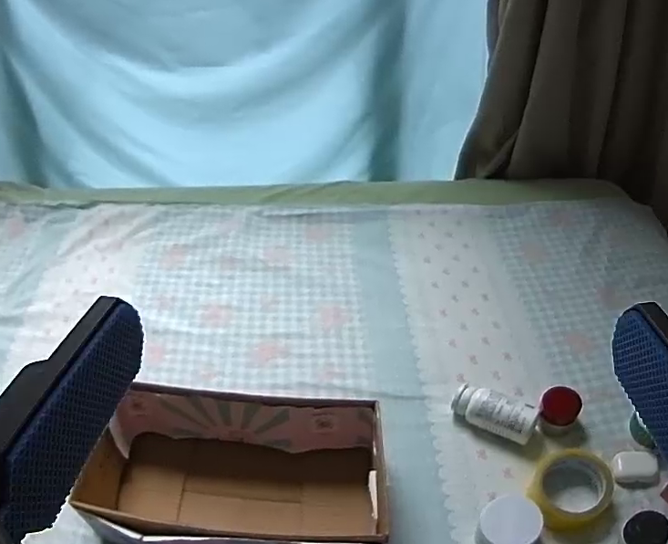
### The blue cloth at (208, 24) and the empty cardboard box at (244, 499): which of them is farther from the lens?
blue cloth

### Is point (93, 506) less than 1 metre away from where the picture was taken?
Yes.

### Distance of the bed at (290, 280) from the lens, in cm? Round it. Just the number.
89

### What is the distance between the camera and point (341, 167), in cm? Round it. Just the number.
131

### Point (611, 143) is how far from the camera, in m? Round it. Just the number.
1.07

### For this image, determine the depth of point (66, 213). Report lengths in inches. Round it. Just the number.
40

